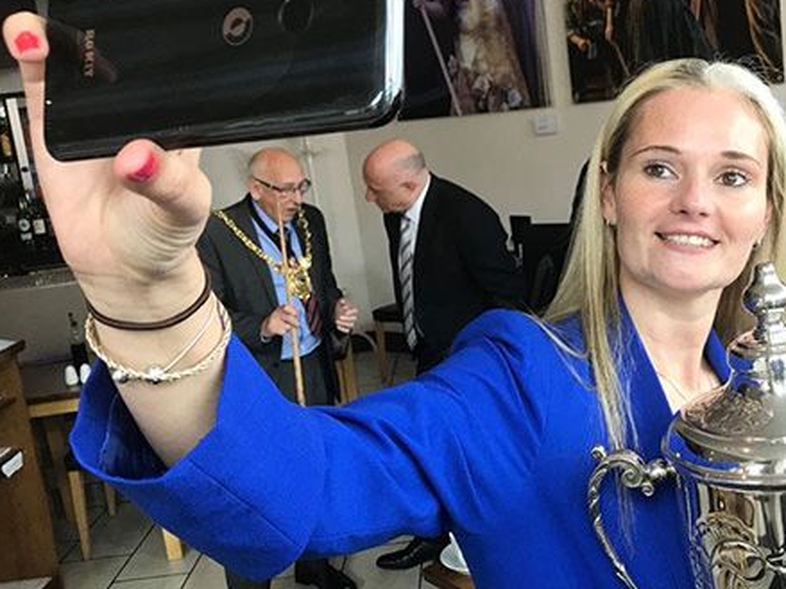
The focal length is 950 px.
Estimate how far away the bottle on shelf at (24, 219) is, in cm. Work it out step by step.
Opposite edges: (24, 193), (28, 246)
Physical size ~ 27.4 cm
Size in the image = sqrt((28 - 24)**2 + (246 - 193)**2) = 53 px
Depth = focal length * physical size / size in the image = 950 * 27.4 / 53 = 491.1 cm
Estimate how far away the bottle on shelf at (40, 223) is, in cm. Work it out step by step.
Opposite edges: (33, 193), (44, 247)
Physical size ~ 28.5 cm
Size in the image = sqrt((44 - 33)**2 + (247 - 193)**2) = 55 px
Depth = focal length * physical size / size in the image = 950 * 28.5 / 55 = 492.3 cm
